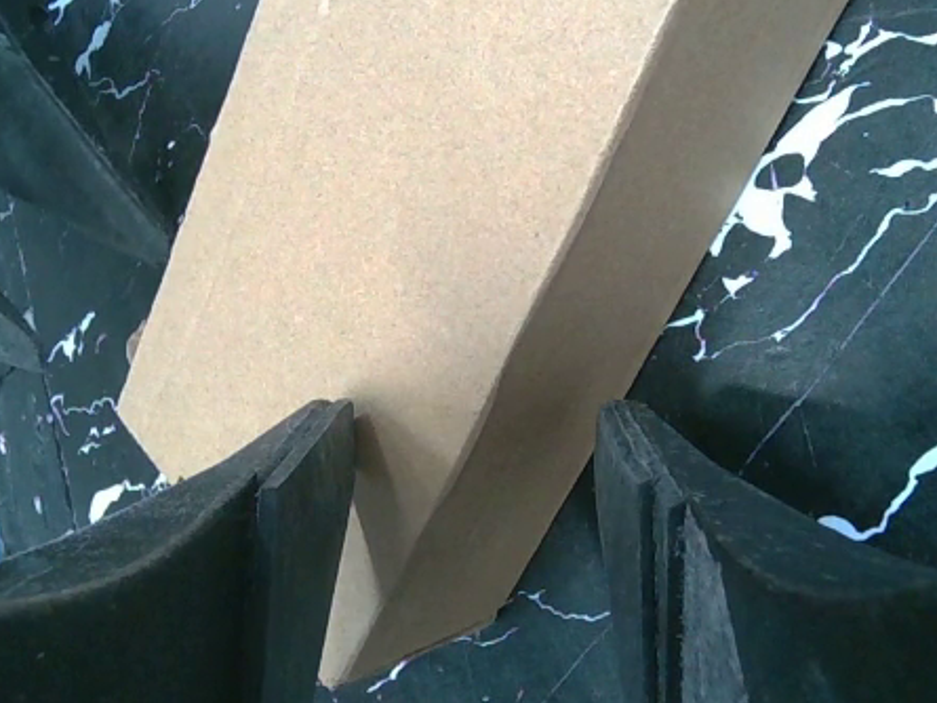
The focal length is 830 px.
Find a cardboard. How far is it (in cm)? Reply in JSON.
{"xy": [531, 47], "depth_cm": 13.0}
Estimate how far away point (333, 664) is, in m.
0.152
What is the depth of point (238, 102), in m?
0.170
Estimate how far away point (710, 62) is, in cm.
13.1
